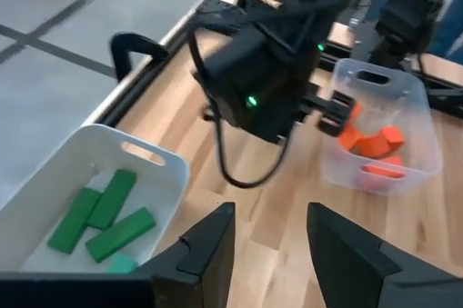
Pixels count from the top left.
Q: If this photo were mirrored left-to-right, would the green block located at column 64, row 239 appear on the right or left of the orange block located at column 391, row 133?
A: right
Q: Seen from the camera, to align the gripper with the green block located at column 64, row 239, should I move the green block located at column 64, row 239 right or left?
A: right
Q: Would the orange block located at column 391, row 133 be in the half of this photo touching the neighbouring image if the neighbour went on the left?
A: no
